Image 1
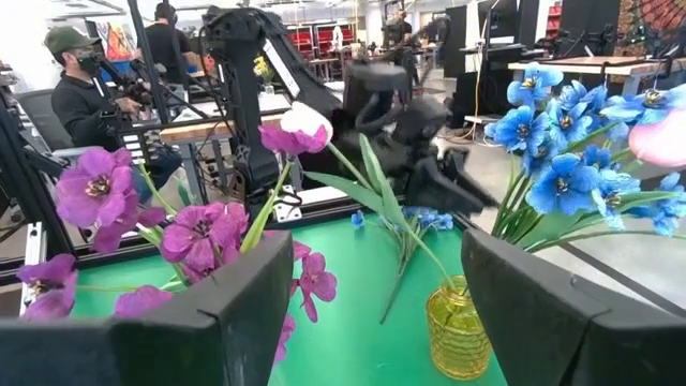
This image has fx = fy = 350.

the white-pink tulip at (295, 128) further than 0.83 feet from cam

nope

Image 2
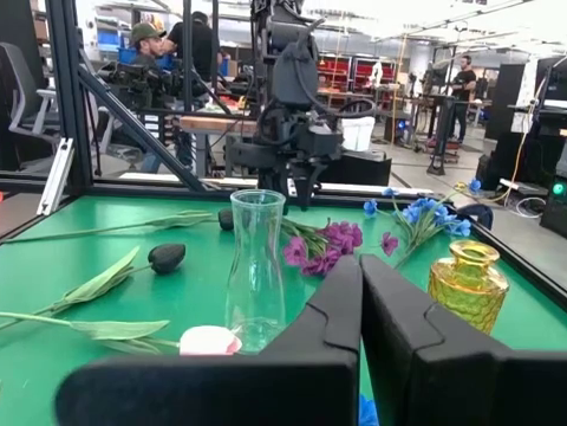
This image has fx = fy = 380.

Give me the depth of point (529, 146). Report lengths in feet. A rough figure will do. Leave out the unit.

12

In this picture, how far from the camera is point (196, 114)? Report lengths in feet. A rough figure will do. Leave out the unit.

7

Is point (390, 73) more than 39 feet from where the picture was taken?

nope

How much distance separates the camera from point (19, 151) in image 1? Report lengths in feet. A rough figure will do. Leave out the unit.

2

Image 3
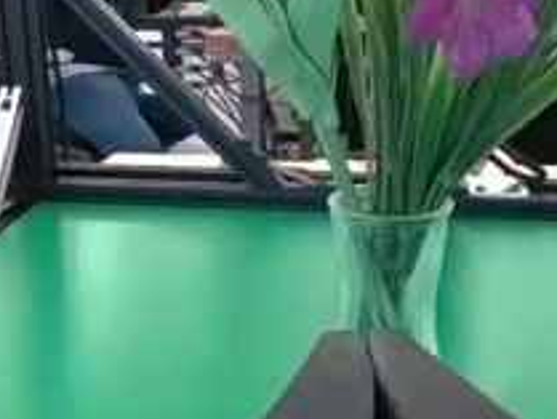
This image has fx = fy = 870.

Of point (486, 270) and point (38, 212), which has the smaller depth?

point (486, 270)

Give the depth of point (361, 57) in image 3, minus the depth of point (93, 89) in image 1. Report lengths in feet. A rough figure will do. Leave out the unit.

-5

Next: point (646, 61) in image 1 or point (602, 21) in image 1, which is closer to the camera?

point (646, 61) in image 1

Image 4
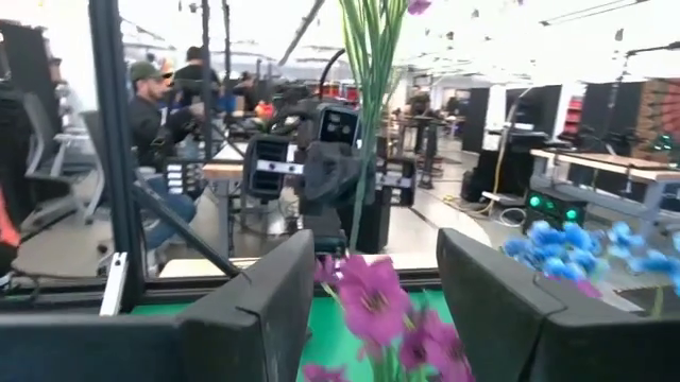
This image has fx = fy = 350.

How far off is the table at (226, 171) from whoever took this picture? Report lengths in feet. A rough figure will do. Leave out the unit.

6

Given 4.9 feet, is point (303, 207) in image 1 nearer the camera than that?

yep

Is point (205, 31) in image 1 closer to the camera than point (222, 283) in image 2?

nope

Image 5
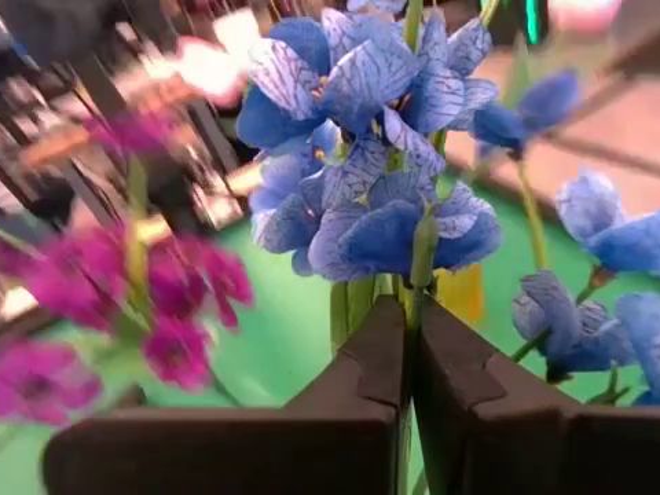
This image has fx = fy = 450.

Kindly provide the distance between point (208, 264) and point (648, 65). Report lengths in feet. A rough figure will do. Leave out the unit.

9

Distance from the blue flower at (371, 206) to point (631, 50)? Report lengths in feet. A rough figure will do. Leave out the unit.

10

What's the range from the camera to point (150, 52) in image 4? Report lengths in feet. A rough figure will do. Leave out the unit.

14

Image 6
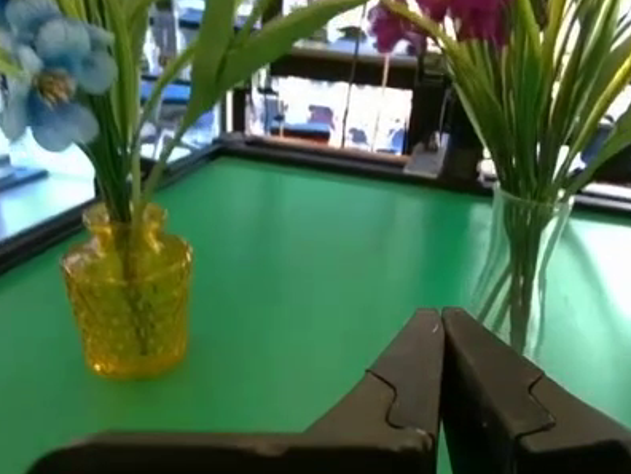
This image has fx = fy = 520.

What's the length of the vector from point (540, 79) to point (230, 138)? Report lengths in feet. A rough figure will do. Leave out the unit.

2

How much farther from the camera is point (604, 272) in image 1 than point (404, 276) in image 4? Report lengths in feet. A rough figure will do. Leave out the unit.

3

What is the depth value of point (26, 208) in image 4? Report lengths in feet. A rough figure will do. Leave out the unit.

10

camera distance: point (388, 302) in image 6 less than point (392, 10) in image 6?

nope

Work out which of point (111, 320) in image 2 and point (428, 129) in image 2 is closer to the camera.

point (111, 320) in image 2

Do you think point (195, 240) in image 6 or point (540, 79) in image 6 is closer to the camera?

point (540, 79) in image 6

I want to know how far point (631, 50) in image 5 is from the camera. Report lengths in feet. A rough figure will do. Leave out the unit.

8

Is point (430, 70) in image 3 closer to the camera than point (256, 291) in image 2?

yep

